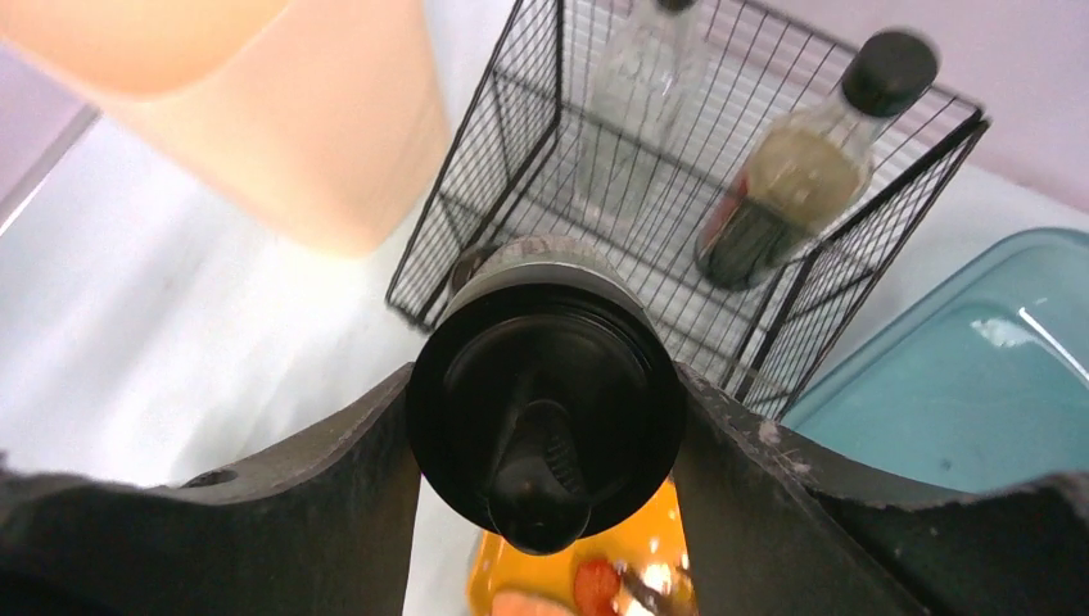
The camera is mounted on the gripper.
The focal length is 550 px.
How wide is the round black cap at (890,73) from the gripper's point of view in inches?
About 1.2 in.
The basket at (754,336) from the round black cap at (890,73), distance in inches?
About 10.9 in.
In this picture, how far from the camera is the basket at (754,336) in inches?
About 18.6 in.
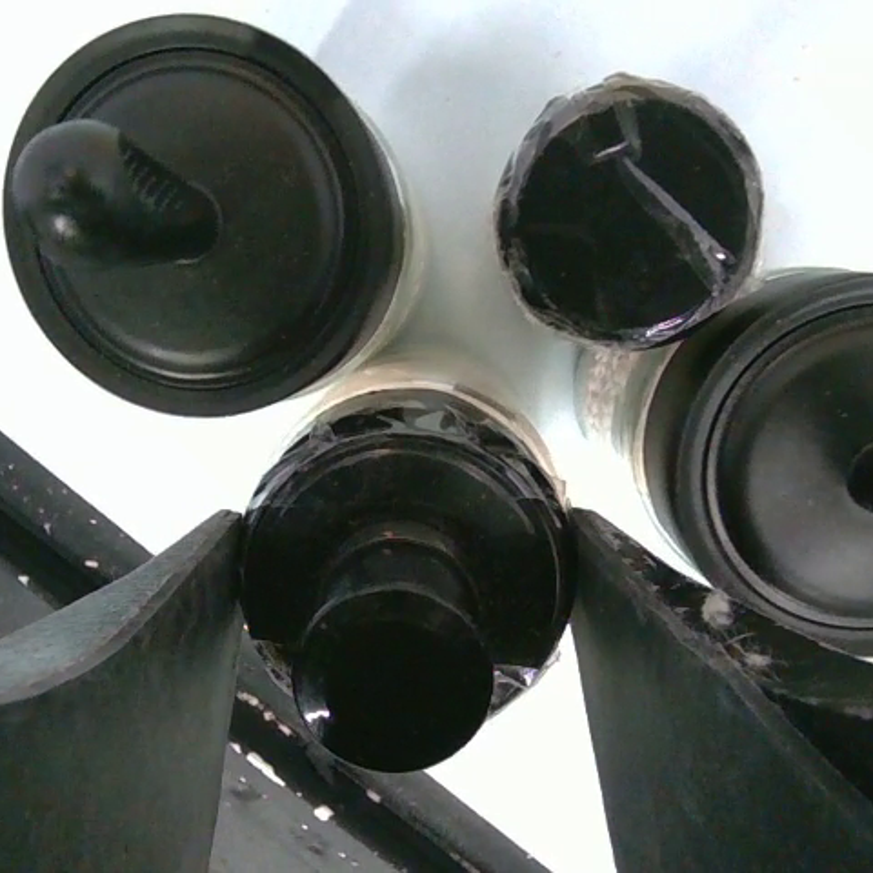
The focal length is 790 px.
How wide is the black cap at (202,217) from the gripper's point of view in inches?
About 2.4 in.
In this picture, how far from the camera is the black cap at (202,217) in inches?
About 4.2 in.
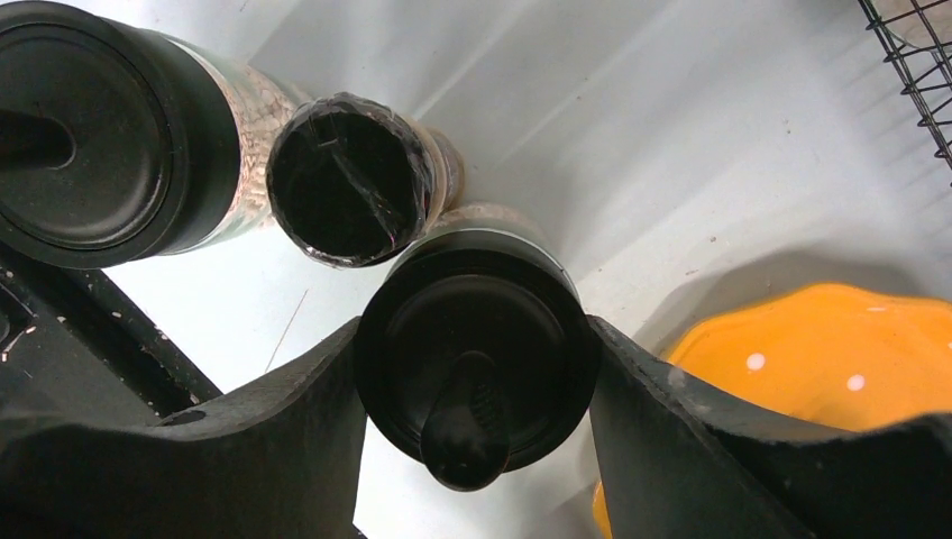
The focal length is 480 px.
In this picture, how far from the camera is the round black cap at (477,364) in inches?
About 4.2 in.
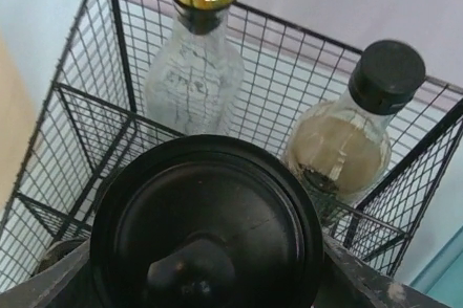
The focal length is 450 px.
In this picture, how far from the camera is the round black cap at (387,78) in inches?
About 8.4 in.
